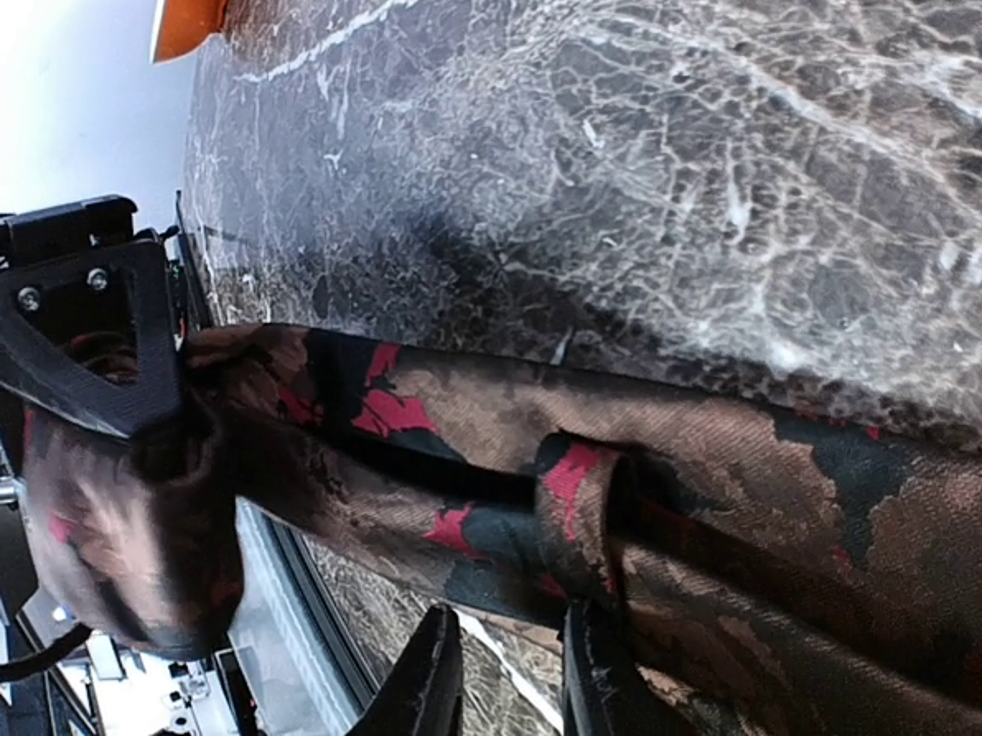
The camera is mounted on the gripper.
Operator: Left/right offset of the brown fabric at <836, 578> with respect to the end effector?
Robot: 4.1 cm right
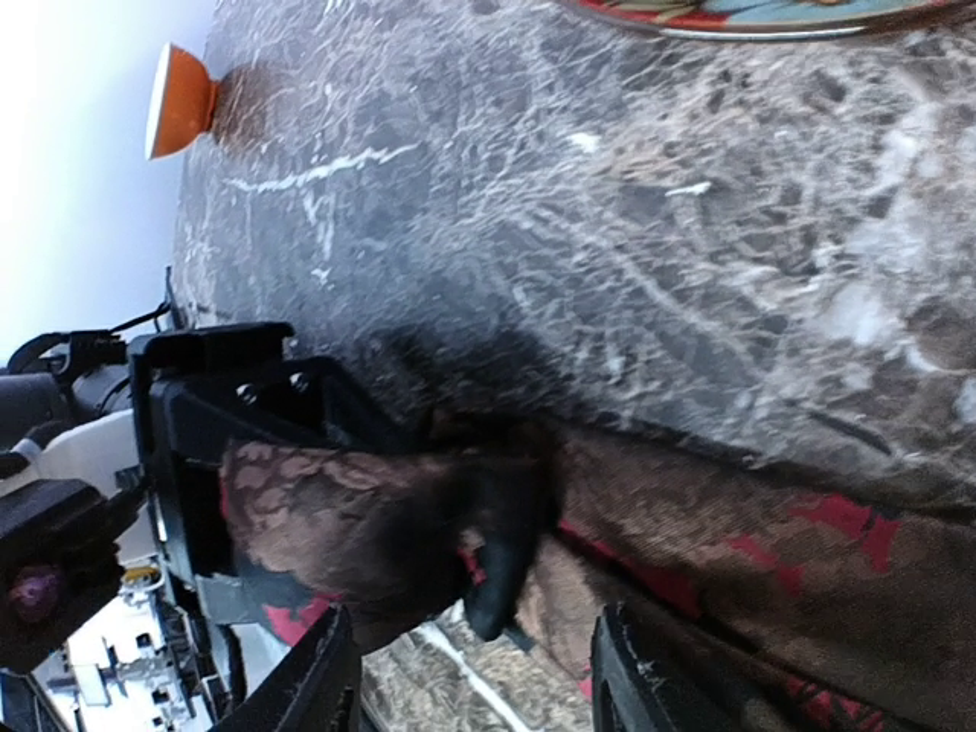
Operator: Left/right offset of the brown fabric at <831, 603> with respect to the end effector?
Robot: 6.0 cm right
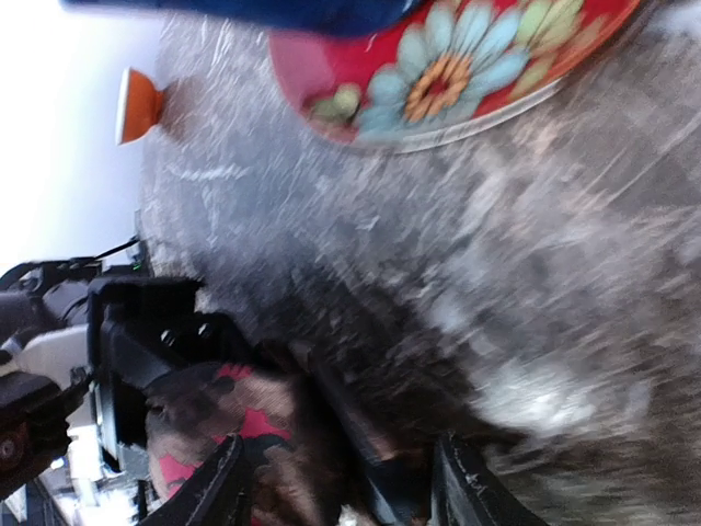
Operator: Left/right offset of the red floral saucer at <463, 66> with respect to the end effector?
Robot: 2.8 cm right
